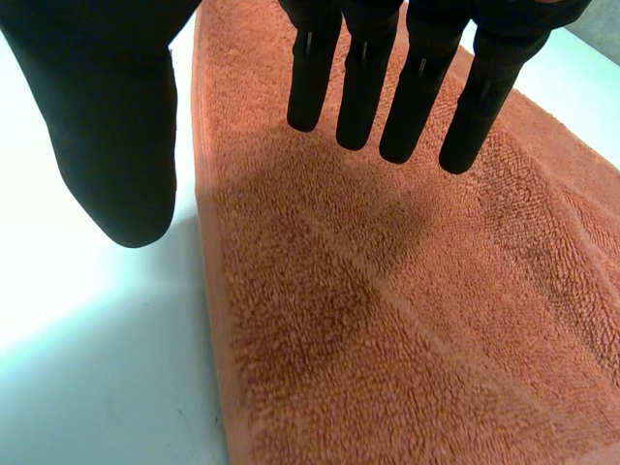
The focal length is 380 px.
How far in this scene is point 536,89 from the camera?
382mm

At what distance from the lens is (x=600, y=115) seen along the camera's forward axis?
1.293ft
